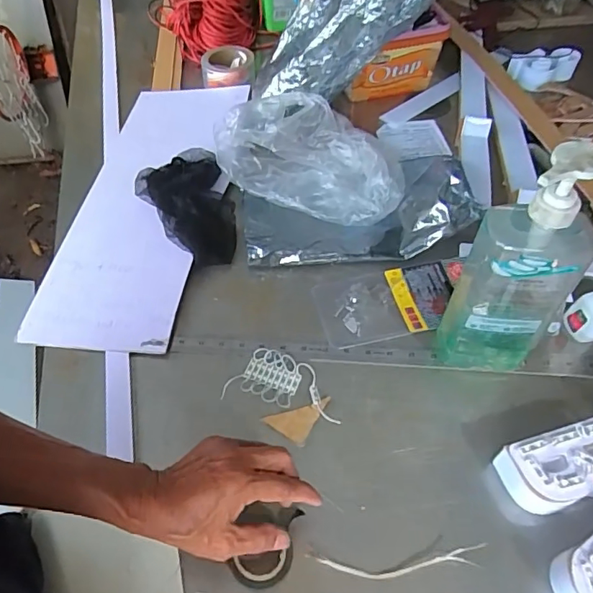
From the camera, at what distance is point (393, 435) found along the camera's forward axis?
0.567m

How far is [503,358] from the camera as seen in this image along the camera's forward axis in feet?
1.921

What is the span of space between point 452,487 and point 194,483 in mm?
268

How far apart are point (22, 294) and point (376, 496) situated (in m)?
1.384

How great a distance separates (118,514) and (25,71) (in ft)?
5.682

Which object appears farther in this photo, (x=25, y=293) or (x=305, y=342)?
(x=25, y=293)

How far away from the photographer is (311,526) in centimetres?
50.0

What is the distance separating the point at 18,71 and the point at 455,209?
1594 mm

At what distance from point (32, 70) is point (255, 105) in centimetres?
140.5

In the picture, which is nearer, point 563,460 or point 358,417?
point 563,460

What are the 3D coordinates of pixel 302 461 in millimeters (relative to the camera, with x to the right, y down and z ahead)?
(5, 172, 546)

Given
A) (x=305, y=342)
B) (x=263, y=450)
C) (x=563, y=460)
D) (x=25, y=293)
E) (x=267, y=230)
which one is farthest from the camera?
(x=25, y=293)

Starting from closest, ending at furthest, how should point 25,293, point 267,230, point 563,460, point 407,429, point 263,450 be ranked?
point 263,450 → point 563,460 → point 407,429 → point 267,230 → point 25,293

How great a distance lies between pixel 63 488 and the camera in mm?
398

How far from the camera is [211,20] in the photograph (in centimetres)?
100.7

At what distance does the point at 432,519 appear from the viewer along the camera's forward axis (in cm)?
51.5

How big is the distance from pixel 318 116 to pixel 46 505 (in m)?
0.609

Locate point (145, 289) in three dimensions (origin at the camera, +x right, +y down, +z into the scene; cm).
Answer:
(-20.2, -1.0, 65.9)

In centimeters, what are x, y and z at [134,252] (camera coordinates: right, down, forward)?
(-22.8, -6.2, 69.3)

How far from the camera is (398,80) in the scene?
0.932 m

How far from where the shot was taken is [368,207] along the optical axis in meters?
0.685

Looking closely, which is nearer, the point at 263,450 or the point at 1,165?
the point at 263,450

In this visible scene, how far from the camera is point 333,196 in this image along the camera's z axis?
0.706m
